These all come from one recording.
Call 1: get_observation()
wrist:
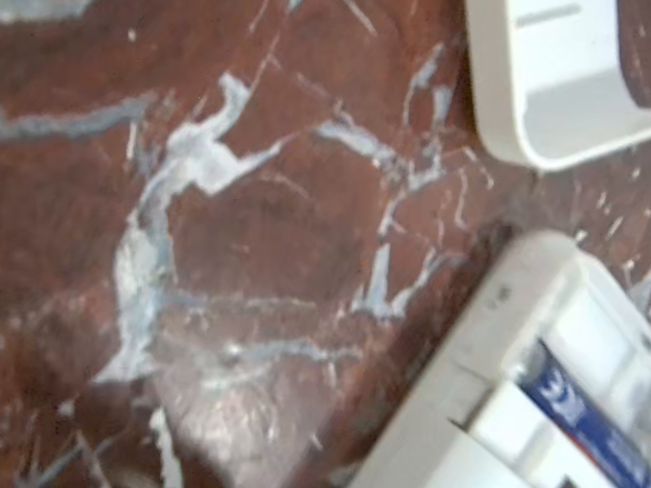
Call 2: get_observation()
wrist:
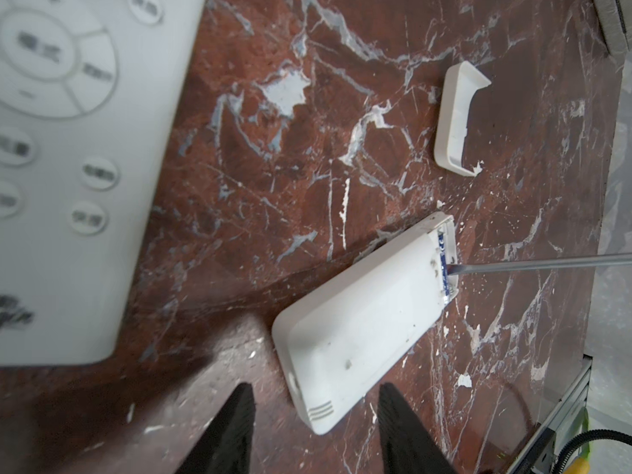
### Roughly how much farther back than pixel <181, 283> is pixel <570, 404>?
approximately 35.6 cm

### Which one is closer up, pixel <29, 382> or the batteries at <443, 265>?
pixel <29, 382>

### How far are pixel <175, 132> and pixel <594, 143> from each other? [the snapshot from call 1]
approximately 6.7 cm

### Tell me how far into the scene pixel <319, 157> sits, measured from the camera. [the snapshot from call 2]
approximately 12.5 cm

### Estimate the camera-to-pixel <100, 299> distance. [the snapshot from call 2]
approximately 7.3 cm

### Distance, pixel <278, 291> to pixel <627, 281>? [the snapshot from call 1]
approximately 7.7 cm

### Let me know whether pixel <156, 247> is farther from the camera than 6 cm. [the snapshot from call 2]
yes

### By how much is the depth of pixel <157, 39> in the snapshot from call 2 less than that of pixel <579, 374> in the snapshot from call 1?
4.3 cm

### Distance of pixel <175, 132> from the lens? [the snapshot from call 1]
approximately 8.6 cm

